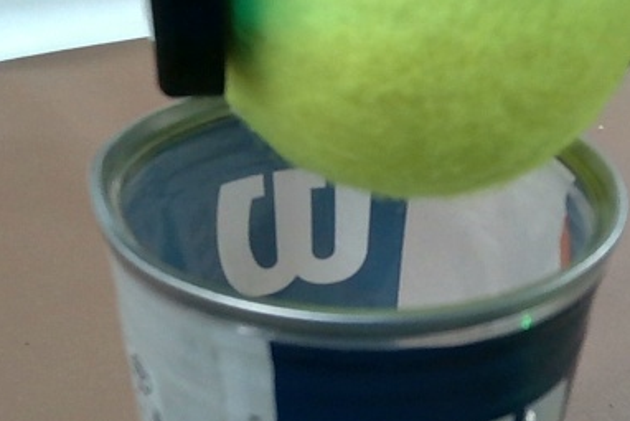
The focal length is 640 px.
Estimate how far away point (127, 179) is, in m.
0.10
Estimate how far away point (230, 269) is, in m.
0.13
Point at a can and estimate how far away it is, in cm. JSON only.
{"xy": [355, 359], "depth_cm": 7.4}
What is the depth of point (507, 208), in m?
0.12
